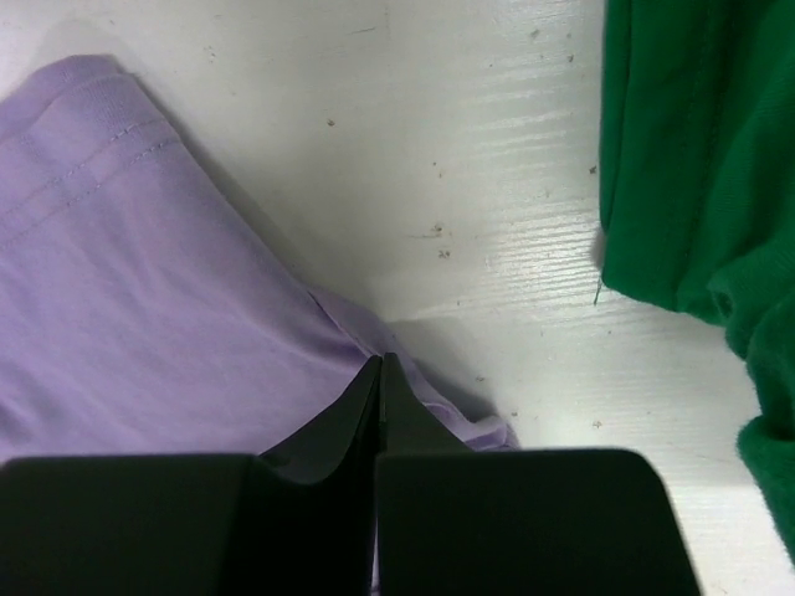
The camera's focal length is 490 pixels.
Q: If you stood in front of the camera, facing it, which way, right or left, would you turn your head to look straight at the green cloth at x=697, y=160?
A: Left.
Q: With x growing to the right, is centre_x minus the purple cloth at x=158, y=334's x less than zero?
A: No.
Q: If the purple cloth at x=158, y=334 were pushed to the right in the image, would it end up nearer the photo's centre?
A: Yes.
